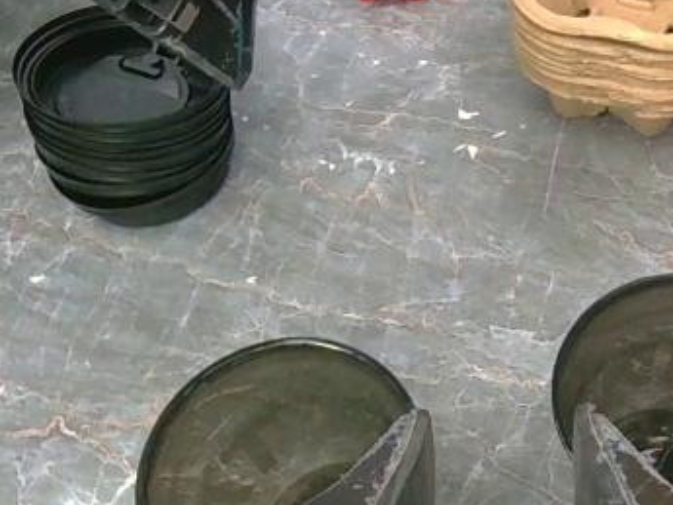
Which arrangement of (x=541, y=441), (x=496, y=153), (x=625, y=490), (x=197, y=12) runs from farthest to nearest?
(x=496, y=153)
(x=541, y=441)
(x=197, y=12)
(x=625, y=490)

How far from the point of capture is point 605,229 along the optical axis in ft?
1.29

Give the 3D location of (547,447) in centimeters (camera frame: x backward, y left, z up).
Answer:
(-34.0, -8.8, -8.2)

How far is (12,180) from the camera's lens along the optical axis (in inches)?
19.10

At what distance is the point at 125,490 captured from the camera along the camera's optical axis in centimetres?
37.2

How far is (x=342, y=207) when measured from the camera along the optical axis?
433 mm

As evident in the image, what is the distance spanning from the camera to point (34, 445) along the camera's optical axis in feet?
1.29

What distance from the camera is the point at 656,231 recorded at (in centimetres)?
38.8

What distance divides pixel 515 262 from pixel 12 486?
0.24m

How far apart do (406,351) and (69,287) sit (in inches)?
6.67

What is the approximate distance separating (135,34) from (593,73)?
0.22 m

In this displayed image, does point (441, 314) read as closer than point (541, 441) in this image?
No

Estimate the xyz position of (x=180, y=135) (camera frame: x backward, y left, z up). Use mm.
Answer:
(-406, 66, 51)

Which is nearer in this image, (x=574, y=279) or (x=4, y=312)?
(x=574, y=279)

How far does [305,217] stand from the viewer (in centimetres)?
43.4

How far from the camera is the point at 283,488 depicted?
29.4 centimetres

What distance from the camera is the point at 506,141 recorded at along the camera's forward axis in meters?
0.44

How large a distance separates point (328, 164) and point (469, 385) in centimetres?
14.7

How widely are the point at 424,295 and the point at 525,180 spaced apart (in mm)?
82

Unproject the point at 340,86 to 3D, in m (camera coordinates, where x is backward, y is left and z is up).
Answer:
(-0.480, -0.005, 0.090)

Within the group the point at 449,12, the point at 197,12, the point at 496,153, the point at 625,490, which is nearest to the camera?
the point at 625,490

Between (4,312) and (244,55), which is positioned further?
(4,312)

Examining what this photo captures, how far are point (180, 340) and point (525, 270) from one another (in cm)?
16.3
